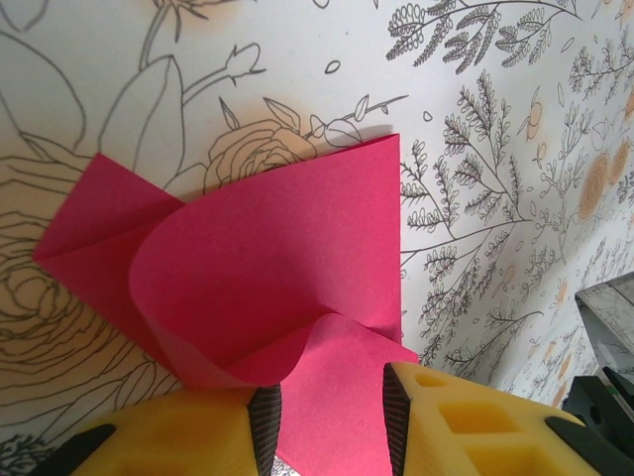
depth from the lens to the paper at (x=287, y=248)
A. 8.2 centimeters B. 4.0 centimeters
A
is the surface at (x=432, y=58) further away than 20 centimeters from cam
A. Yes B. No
B
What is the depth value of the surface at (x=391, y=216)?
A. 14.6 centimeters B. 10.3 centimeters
B
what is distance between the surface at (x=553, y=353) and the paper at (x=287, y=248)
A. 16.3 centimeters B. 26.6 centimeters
B
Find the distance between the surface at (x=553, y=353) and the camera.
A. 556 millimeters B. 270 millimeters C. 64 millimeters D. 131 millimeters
B
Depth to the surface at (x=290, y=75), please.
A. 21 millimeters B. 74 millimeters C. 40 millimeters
B
